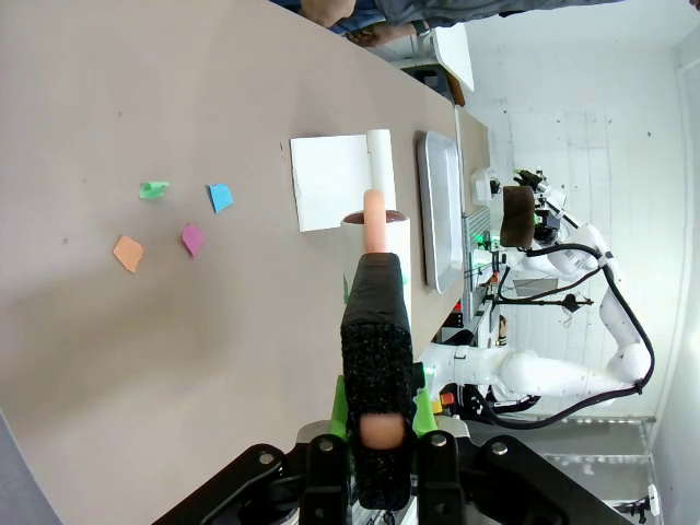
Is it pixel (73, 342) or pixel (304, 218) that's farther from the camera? pixel (304, 218)
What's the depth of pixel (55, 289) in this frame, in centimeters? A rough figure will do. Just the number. 20
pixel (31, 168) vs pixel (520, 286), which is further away pixel (520, 286)
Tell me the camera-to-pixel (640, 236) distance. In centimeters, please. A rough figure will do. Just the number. 310
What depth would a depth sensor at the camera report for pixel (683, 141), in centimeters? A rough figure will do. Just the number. 272
